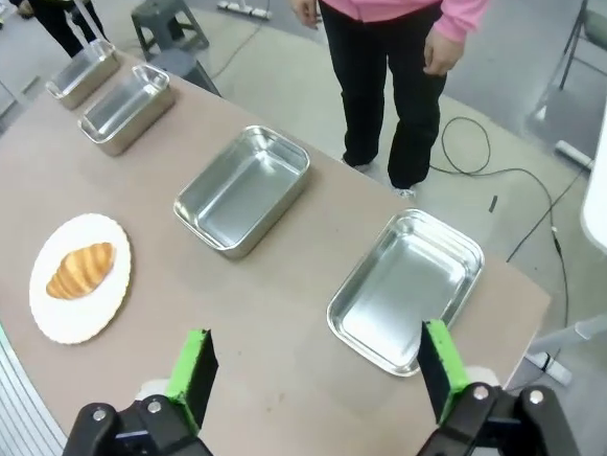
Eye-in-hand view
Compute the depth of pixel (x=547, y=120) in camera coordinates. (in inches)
roughly 60.9 in

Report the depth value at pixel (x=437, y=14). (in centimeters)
roughly 70.0 cm

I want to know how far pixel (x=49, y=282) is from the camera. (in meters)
roughly 0.517 m

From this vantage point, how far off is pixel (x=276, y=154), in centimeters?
roughly 57.5 cm

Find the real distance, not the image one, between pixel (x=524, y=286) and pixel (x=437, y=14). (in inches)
roughly 23.7 in

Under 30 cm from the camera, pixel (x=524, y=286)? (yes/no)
no

